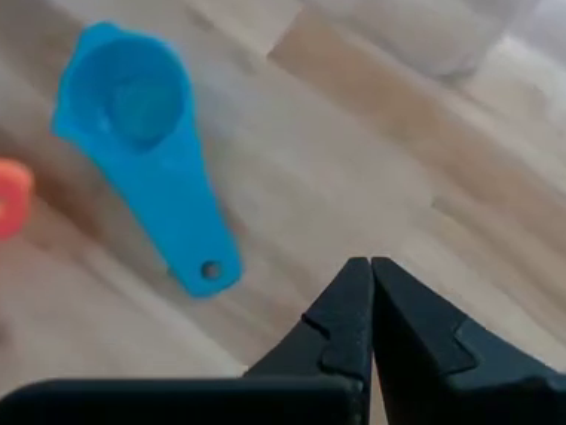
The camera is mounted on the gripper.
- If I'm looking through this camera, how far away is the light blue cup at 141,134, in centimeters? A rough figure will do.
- 25 centimeters
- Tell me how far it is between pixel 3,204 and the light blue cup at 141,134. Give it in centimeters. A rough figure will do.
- 7 centimeters
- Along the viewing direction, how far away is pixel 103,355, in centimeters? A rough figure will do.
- 24 centimeters
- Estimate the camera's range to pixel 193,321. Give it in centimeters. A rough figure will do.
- 24 centimeters
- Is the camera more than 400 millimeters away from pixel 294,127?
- no
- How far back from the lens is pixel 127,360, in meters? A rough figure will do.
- 0.24 meters
